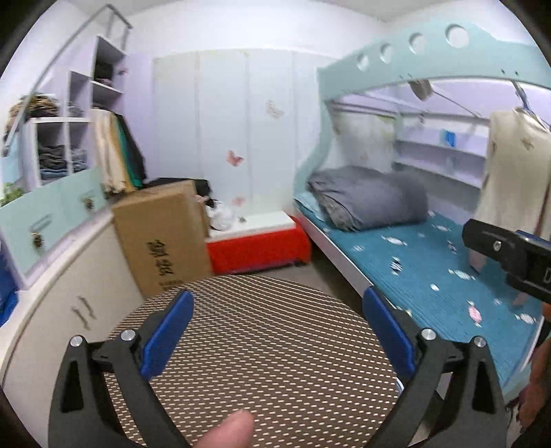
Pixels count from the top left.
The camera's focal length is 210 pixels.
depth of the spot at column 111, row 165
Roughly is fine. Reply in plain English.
Measured from the camera, the spot at column 111, row 165 is 89 centimetres away.
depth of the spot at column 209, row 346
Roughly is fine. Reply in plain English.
Measured from the camera, the spot at column 209, row 346 is 34 centimetres away.
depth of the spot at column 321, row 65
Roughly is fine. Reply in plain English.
Measured from the camera, the spot at column 321, row 65 is 142 centimetres away.
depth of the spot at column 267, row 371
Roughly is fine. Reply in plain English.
Measured from the camera, the spot at column 267, row 371 is 29 centimetres away.
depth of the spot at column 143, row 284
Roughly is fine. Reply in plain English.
Measured from the camera, the spot at column 143, row 284 is 106 centimetres away.
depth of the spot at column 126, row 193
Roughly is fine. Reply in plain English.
Measured from the camera, the spot at column 126, row 193 is 107 centimetres away.
